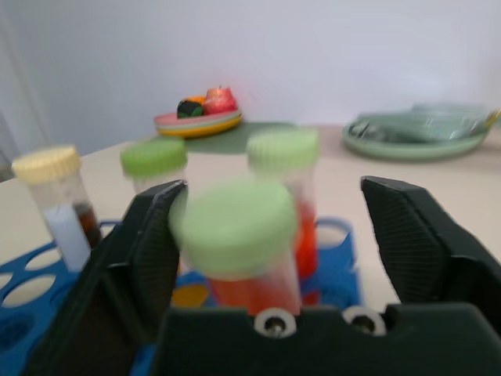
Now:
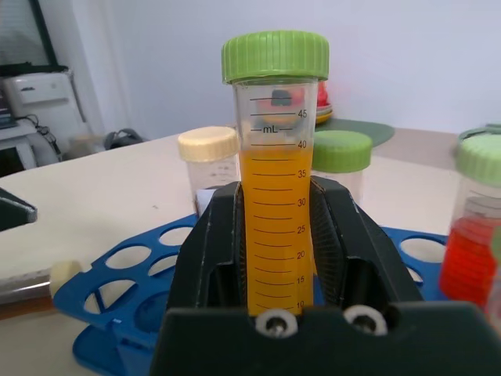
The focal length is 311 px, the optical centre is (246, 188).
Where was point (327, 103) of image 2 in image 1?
[235, 108]
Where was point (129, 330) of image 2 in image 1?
out of view
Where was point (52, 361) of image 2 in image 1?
out of view
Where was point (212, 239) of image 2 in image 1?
on the gripper
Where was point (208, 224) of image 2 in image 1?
on the gripper
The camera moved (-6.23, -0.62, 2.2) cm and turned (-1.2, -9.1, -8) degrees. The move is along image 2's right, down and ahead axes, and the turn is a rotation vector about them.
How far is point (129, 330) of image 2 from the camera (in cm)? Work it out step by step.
Match in image 1: out of view, so can't triangulate
Depth by eye ≈ 13.1 cm
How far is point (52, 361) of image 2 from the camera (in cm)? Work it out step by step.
Match in image 1: out of view, so can't triangulate
Depth by eye ≈ 17.6 cm
